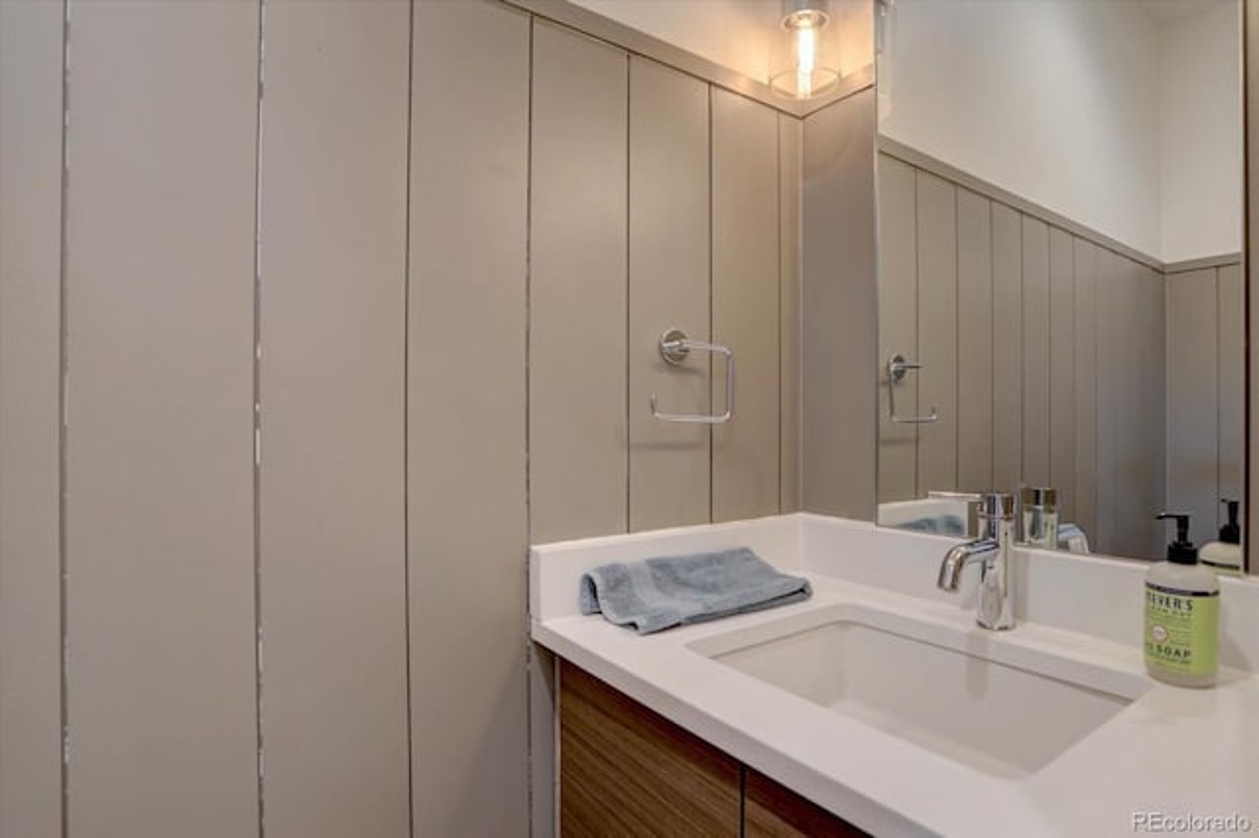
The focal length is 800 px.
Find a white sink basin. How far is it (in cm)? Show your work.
Location: (935, 685)
Endpoints: (691, 646), (1116, 713)
Size in pixels = √((1116 - 691)² + (713 - 646)²) = 430 px
Real size ≈ 52.7 cm
Depth = focal length × real size / size in pixels = 800 × 52.7 / 430 = 98.0 cm
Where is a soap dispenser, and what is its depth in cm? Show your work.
Location: (1181, 614)
Endpoints: (1179, 514), (1183, 685)
Size in pixels = √((1183 - 1179)² + (685 - 514)²) = 171 px
Real size ≈ 17.0 cm
Depth = focal length × real size / size in pixels = 800 × 17.0 / 171 = 79.5 cm
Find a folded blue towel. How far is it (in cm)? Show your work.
Location: (687, 589)
Endpoints: (581, 597), (807, 581)
Size in pixels = √((807 - 581)² + (597 - 581)²) = 227 px
Real size ≈ 29.7 cm
Depth = focal length × real size / size in pixels = 800 × 29.7 / 227 = 104.7 cm
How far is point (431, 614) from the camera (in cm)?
95.3
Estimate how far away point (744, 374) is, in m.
1.223
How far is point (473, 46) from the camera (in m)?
0.976
